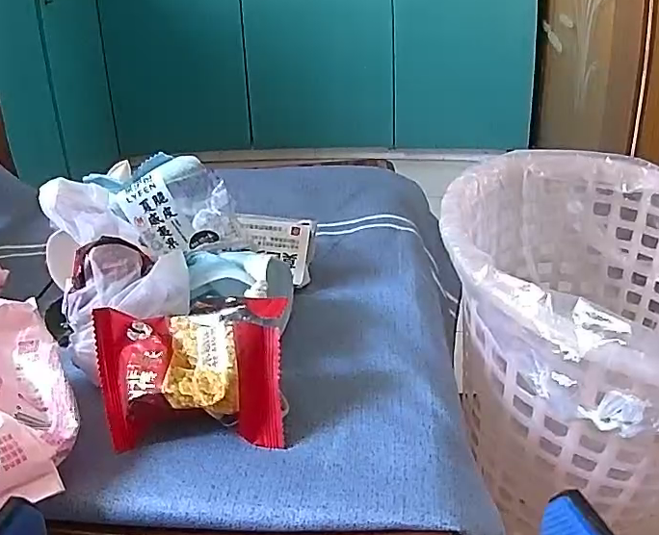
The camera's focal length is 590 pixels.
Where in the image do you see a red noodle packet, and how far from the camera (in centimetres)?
191,371, 26.0 cm
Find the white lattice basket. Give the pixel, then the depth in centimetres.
644,343, 23.3 cm
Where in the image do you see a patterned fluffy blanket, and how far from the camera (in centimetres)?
not in view
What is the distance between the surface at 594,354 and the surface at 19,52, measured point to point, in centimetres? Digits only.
130.7
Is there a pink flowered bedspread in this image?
no
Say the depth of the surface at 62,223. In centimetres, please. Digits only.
29.6
